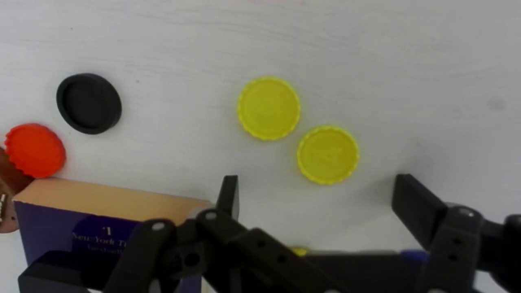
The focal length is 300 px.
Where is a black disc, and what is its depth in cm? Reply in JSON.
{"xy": [88, 103], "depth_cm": 15.7}
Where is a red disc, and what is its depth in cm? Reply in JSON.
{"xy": [35, 149], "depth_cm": 17.0}
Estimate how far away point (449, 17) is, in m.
0.13
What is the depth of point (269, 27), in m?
0.14
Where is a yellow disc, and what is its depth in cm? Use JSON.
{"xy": [328, 154], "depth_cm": 15.2}
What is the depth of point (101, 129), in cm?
15.9
